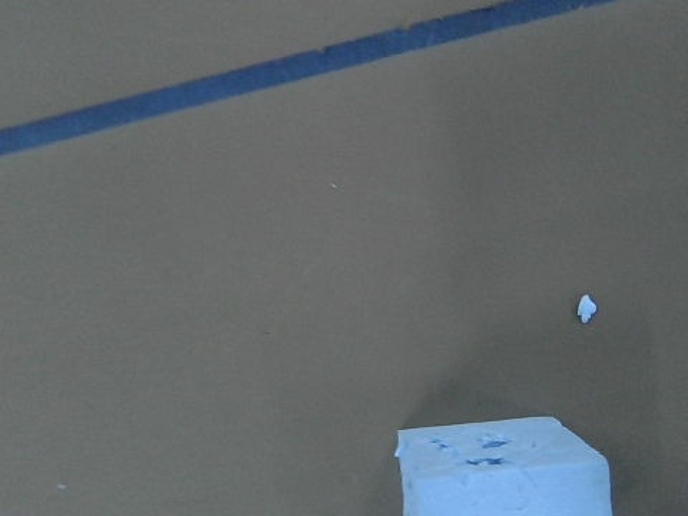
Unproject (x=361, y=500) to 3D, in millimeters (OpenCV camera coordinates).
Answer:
(7, 96, 260)

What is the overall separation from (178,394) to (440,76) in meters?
0.16

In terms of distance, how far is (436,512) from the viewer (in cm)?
19.4

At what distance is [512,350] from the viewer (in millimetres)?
260

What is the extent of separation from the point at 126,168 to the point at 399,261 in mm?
112

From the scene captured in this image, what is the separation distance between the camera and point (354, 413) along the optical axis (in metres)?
0.26

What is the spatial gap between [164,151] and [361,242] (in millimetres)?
85

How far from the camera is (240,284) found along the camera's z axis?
0.859 feet

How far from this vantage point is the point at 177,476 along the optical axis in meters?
0.26

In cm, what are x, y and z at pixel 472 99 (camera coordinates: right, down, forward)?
(5.0, -6.2, 26.2)

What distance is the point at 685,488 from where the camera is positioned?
258mm

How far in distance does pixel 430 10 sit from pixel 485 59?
0.03 m

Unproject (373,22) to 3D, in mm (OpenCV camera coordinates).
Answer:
(11, -91, 263)

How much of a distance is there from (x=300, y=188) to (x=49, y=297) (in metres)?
0.11

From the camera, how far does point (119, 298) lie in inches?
10.32

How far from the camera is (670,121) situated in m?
0.26

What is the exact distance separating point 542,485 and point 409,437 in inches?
2.39

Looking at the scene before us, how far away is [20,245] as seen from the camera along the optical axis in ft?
0.86
